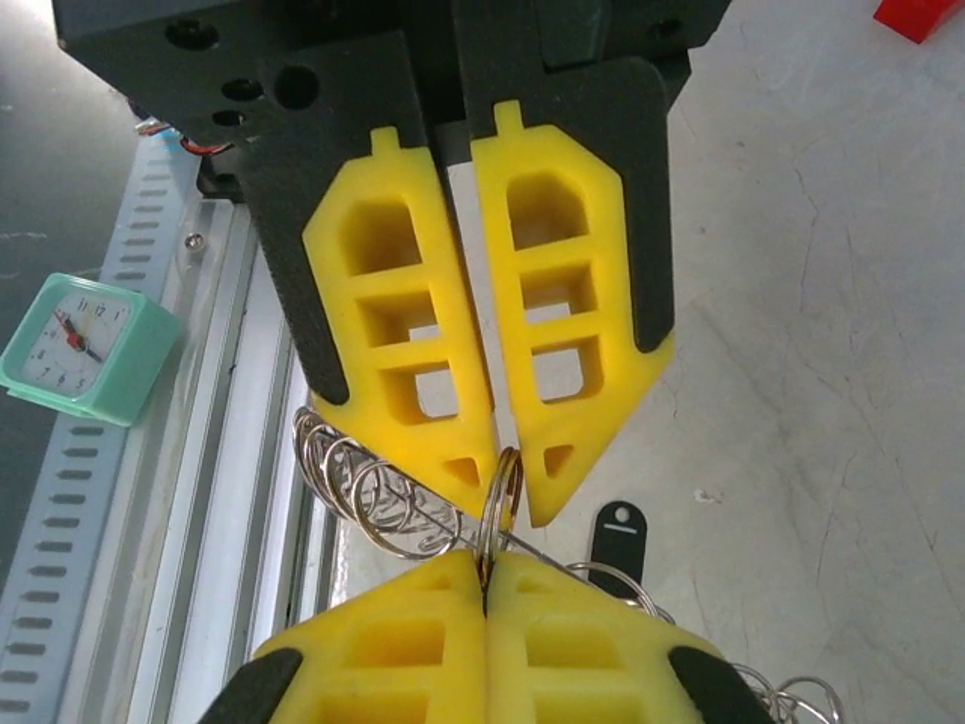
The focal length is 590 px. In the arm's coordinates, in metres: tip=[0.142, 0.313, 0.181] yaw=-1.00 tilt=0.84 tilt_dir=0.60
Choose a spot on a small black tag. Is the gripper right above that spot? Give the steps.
Small black tag: pixel (618, 531)
Where the gripper would land: (497, 597)
Gap right in the image ≈ 0.054 m
Gap up in the image ≈ 0.026 m
Image right, in the arm's axes = (cos(yaw), sin(yaw)) = (cos(-1.00), sin(-1.00)) = (0.540, -0.841)
Image up, in the arm's axes = (-sin(yaw), cos(yaw)) = (0.841, 0.540)
Move = gap right · image right + gap up · image up = 0.054 · (0.540, -0.841) + 0.026 · (0.841, 0.540) = (0.051, -0.031) m
New position = tip + move = (0.142, 0.313) + (0.051, -0.031) = (0.193, 0.282) m
Length of the move = √(0.051² + (-0.031)²) = 0.060 m
Lined up (within 0.02 m)? 0.060 ≥ 0.02, so no
